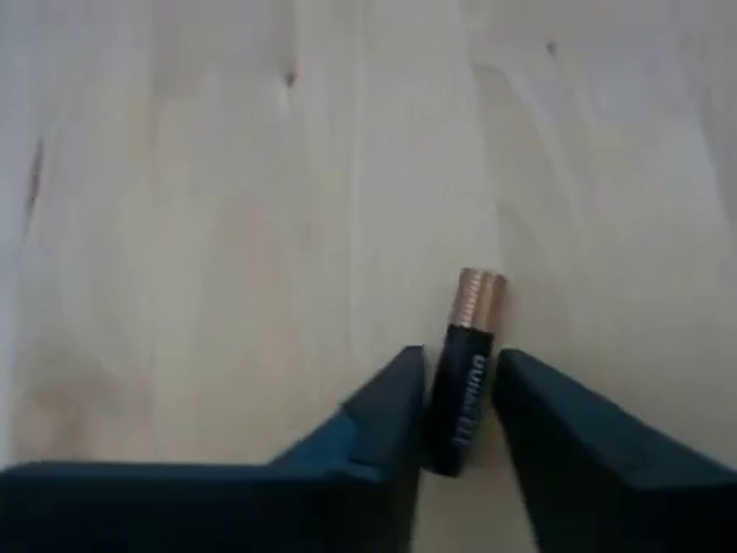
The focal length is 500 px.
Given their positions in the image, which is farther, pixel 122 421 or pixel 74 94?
pixel 74 94

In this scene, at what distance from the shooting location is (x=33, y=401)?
0.129 m

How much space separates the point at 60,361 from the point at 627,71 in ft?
0.475

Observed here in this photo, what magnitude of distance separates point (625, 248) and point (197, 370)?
94 millimetres

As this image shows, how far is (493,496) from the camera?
0.087m

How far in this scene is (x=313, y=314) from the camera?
105 millimetres

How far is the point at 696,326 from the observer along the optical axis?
0.083 meters

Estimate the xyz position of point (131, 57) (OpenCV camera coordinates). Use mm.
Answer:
(-62, -58, 135)

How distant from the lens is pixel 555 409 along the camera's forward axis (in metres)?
0.071

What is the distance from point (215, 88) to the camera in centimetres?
12.4

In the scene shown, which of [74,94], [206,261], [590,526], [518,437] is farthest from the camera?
[74,94]

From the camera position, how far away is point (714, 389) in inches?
3.19

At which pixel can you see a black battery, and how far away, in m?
[461, 403], 0.087 m

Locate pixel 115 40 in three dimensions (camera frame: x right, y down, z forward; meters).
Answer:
(-0.067, -0.063, 0.138)

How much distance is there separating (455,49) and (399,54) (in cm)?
1.2

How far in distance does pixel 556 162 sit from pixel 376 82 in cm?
4.3

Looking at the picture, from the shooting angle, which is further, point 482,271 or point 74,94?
point 74,94

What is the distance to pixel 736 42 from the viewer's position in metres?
0.088
